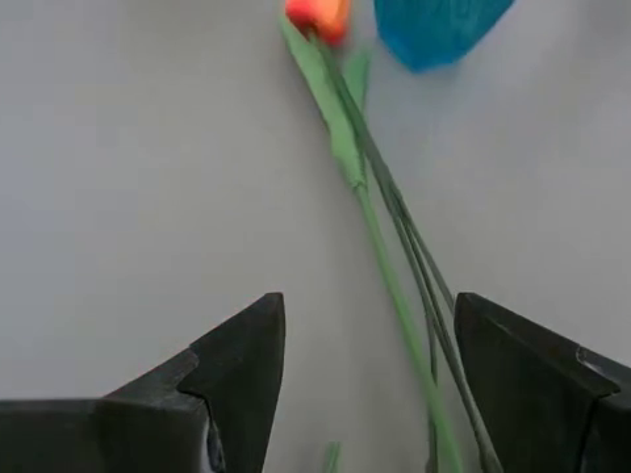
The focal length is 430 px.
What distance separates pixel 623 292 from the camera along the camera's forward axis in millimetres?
188

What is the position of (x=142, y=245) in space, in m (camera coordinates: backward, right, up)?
(-0.179, -0.072, -0.004)

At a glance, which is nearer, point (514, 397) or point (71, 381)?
point (514, 397)

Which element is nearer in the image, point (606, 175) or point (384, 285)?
point (384, 285)

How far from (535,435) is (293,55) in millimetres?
206

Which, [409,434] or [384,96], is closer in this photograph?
[409,434]

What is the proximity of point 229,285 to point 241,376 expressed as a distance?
0.105 meters

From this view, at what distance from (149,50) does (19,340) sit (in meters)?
0.157

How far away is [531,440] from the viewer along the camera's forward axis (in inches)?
2.81

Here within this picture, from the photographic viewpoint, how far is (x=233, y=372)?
0.222ft

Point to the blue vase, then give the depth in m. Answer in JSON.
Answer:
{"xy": [441, 26], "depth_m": 0.225}

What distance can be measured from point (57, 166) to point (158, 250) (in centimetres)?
6.4

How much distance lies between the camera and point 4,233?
0.176 metres

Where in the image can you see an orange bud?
(317, 16)

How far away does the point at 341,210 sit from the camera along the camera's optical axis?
0.641ft

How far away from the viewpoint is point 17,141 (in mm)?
197

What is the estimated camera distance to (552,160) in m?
0.222

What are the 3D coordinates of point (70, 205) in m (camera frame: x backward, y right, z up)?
(-0.185, -0.104, 0.013)

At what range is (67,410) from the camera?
0.036 meters
